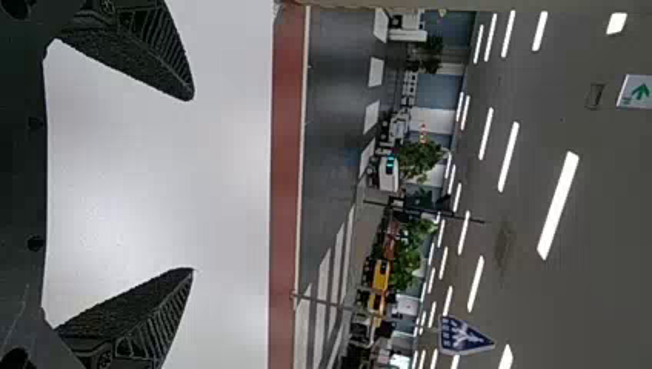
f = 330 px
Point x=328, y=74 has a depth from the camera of 12.8 ft.
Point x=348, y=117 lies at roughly 17.1 ft from the camera.
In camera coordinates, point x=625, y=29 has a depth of 9.8 ft.
